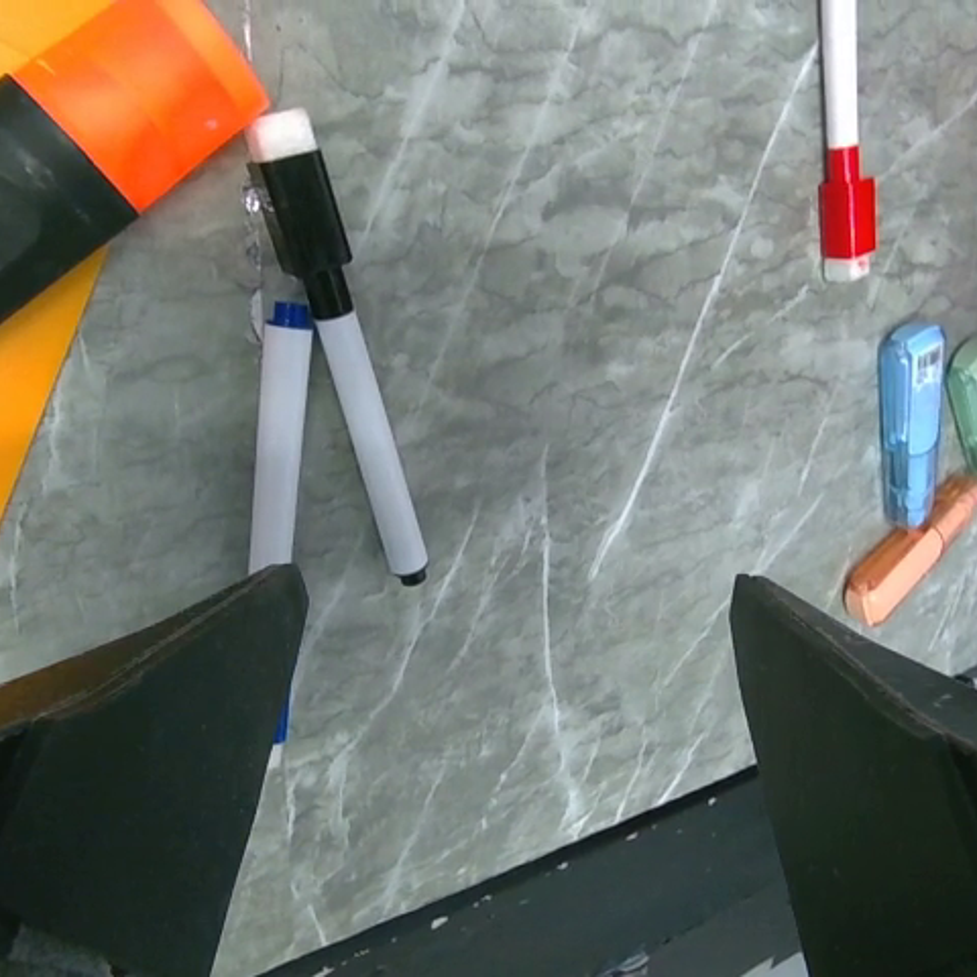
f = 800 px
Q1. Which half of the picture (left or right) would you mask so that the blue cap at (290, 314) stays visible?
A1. right

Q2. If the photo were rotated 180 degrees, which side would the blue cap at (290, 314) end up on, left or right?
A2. right

